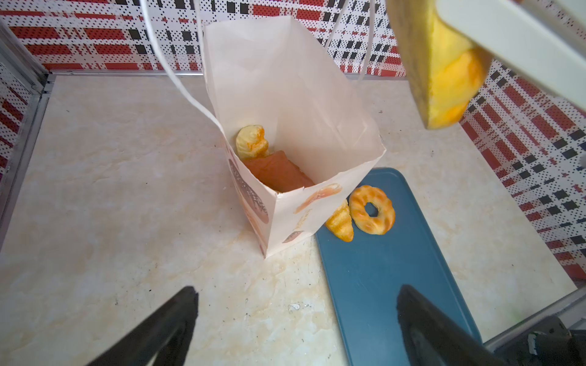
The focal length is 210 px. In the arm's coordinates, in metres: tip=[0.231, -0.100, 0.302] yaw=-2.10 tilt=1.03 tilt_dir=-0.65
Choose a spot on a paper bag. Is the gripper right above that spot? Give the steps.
Paper bag: at (277, 84)
Where the gripper would land: (261, 311)
Offset right in the picture: about -0.006 m (measured parallel to the ground, though from here the point appears right of the landing spot)
Offset up in the picture: about 0.290 m
Picture right, in the arm's axes = (cos(yaw), sin(yaw)) = (cos(-2.10), sin(-2.10)) = (-0.505, -0.863)
Picture up, in the arm's axes = (-sin(yaw), cos(yaw)) = (0.863, -0.505)
Move = offset right * picture right + offset up * picture up = -0.006 * (-0.505, -0.863) + 0.290 * (0.863, -0.505) = (0.253, -0.141) m
New position = tip + move = (0.231, -0.100) + (0.253, -0.141) = (0.484, -0.241) m
Length of the move = sqrt(0.253^2 + (-0.141)^2) = 0.290 m
Lined up (within 0.02 m)? 0.290 >= 0.02, so no
